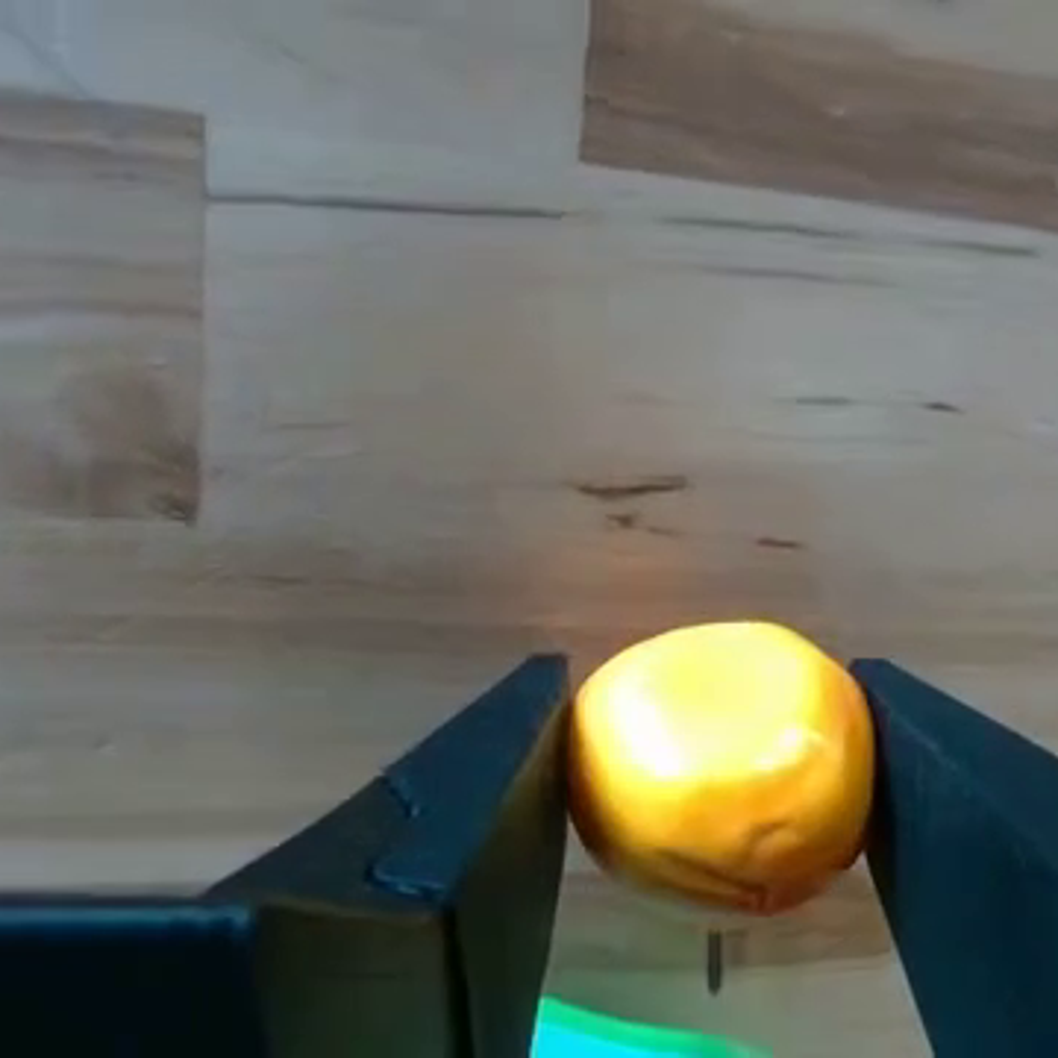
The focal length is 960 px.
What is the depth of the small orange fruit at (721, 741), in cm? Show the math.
Actual span ≈ 2.6 cm
Edge pixels: (721, 624), (721, 906)
Span in the image = 906 − 624 = 282 px
Depth = focal length × actual span ÷ span in the image = 960 × 2.6 ÷ 282 = 8.9 cm
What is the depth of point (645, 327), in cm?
11.0
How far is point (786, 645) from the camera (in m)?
0.091
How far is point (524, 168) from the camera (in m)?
0.104
